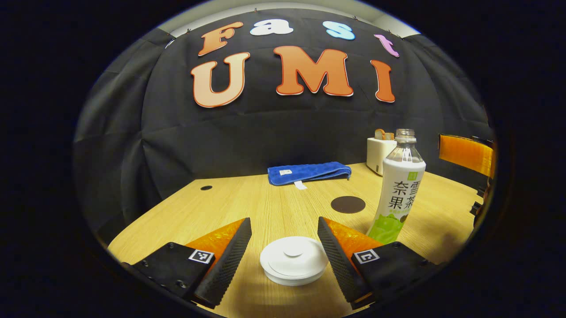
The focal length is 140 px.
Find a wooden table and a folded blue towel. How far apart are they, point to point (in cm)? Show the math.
Wooden table: at (230, 207), depth ≈ 39.9 cm
Folded blue towel: at (309, 172), depth ≈ 60.1 cm
Offset across the image ≈ 30.1 cm
Depth offset = 60.1 − 39.9 = 20.2 cm
Distance = √(offset across the image² + depth offset²) = √(30.1² + 20.2²) = 36.2 cm
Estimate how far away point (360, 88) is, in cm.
52.5
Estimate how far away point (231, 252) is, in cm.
7.8
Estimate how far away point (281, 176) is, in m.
0.605
